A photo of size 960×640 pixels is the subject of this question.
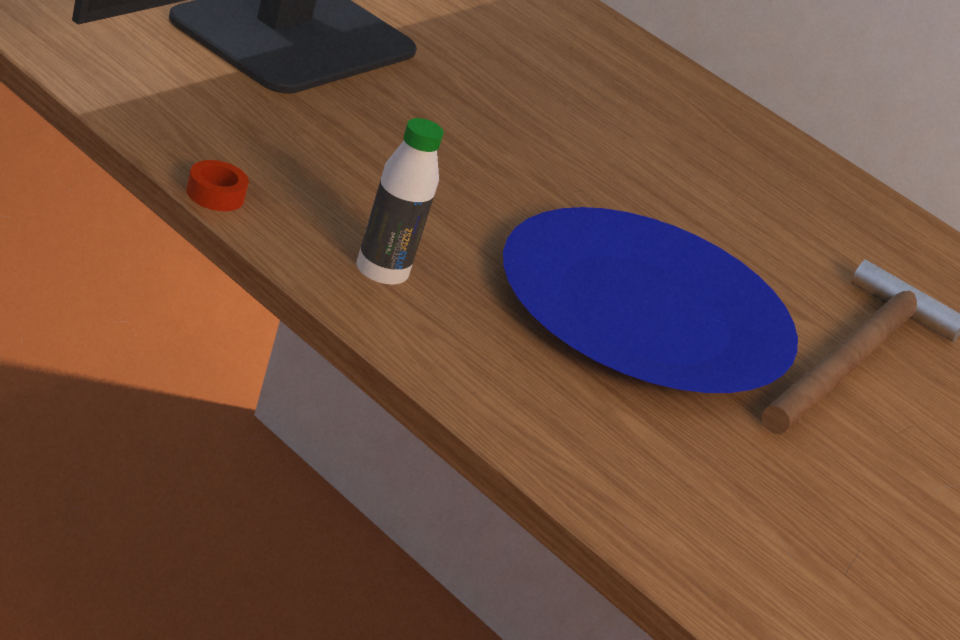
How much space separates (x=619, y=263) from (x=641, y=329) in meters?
0.100

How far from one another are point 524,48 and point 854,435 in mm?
645

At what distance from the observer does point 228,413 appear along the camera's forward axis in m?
2.710

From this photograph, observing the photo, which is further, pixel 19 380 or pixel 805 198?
pixel 19 380

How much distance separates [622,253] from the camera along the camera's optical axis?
5.234ft

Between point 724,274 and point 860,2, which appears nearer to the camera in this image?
point 724,274

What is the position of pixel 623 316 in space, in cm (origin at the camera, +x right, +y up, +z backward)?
(12.3, 0.3, -151.1)

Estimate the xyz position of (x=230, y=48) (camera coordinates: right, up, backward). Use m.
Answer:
(-0.240, 0.262, -1.694)

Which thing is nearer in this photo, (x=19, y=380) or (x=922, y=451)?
(x=922, y=451)

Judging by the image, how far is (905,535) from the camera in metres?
1.373

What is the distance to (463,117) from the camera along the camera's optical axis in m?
1.736

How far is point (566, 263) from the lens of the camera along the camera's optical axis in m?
1.553

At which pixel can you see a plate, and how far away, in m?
(650, 300), 1.545 m

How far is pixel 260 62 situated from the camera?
168.8 centimetres

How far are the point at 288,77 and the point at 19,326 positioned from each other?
3.972 feet

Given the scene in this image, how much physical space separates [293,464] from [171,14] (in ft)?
3.507

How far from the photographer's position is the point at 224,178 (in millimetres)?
1500

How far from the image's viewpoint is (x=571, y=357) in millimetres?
1444

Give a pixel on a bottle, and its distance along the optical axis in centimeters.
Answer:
[402, 205], 141.2 centimeters
